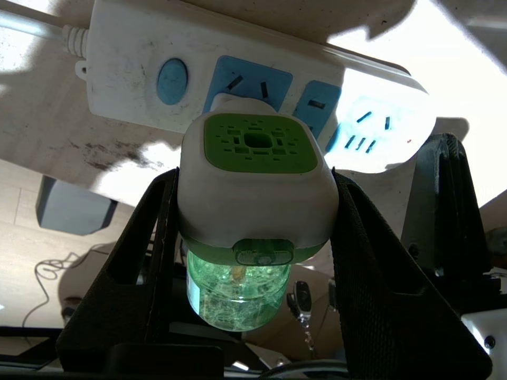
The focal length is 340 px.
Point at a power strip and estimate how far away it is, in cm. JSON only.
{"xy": [175, 54], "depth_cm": 15.5}
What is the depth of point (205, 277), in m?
0.124
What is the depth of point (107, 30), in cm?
14.8
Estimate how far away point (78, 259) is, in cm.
145.4
